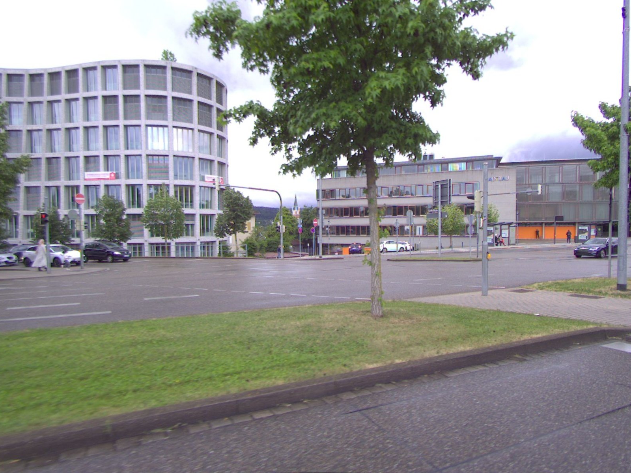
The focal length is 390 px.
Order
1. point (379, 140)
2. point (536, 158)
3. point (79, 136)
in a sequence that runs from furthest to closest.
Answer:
point (536, 158) → point (79, 136) → point (379, 140)

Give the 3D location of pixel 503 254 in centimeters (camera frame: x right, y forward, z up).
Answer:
(1385, 2833, -125)

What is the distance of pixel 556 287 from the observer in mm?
11141

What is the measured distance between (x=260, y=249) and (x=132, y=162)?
768 inches

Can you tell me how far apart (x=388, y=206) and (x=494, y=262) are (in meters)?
46.5

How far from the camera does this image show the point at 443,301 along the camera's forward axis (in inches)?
345

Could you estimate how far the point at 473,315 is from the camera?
22.7ft

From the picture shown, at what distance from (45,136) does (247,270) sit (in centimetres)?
4868

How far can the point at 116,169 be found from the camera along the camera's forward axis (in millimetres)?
50228

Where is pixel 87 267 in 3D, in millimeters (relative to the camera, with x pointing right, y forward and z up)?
(-12113, 20889, -1600)

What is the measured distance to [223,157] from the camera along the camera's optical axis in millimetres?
57218

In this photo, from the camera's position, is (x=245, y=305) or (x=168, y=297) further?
(x=168, y=297)

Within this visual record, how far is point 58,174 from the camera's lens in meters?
50.8

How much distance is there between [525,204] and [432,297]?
234 ft

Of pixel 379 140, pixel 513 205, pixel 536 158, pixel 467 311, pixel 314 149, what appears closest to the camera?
pixel 379 140

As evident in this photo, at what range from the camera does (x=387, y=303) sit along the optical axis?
27.1ft

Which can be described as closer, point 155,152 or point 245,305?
point 245,305

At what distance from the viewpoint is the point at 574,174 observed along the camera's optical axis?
6874cm

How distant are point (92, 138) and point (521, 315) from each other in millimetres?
56051

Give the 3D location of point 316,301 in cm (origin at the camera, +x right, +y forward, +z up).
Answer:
(4, 868, -141)

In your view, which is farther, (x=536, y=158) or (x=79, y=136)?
(x=536, y=158)

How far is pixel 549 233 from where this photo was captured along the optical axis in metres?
71.0

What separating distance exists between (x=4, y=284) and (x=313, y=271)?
11.2m
